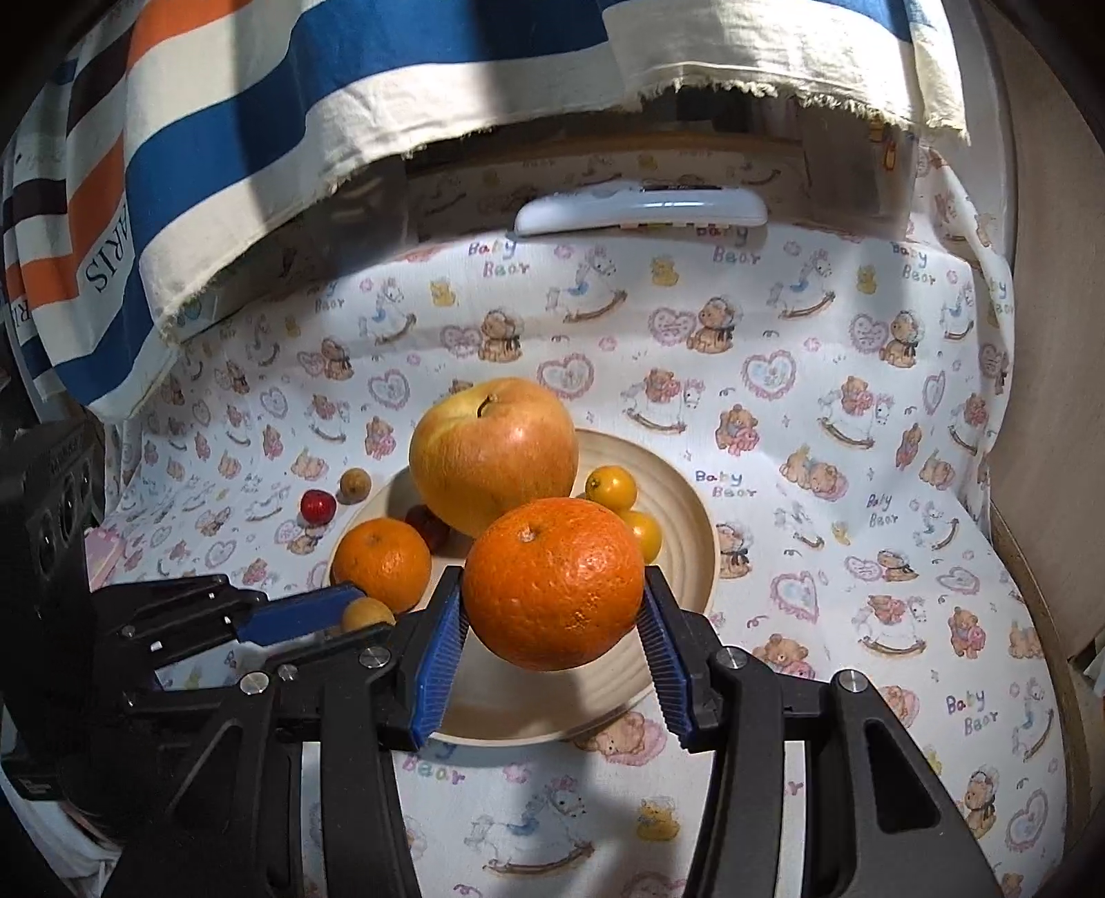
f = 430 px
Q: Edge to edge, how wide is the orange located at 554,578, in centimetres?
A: 5 cm
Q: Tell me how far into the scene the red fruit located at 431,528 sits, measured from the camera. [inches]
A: 9 in
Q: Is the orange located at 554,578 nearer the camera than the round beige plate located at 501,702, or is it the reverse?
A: the orange
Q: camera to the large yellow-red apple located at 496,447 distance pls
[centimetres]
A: 18 cm
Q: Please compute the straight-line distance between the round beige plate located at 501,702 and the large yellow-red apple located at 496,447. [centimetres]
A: 11 cm
